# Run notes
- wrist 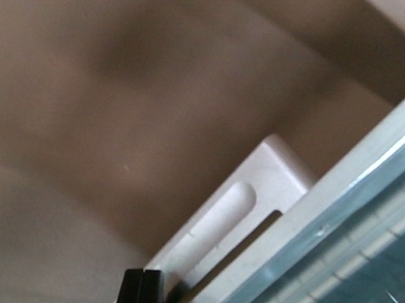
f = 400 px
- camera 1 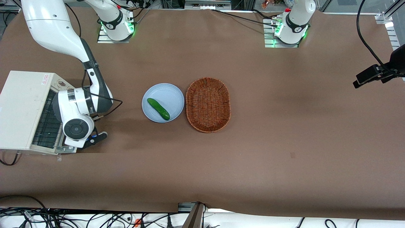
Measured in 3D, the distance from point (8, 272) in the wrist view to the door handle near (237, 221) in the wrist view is 0.174 metres.
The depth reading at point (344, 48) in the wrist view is 0.224 metres.
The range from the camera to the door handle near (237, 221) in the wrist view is 0.171 metres.
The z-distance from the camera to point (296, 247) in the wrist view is 0.136 metres.
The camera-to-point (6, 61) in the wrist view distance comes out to 0.174 metres.
